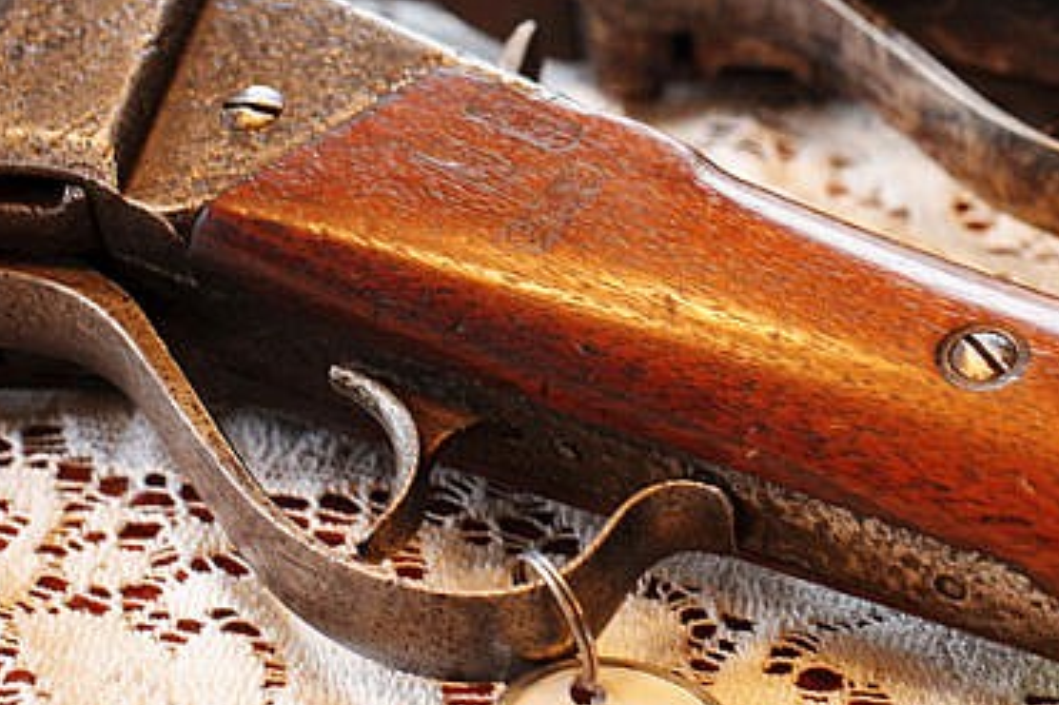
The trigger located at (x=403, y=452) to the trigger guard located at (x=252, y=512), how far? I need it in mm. 20 millimeters
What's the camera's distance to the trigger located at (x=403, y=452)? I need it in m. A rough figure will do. 0.48 meters
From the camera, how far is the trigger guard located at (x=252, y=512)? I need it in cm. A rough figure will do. 48 centimeters
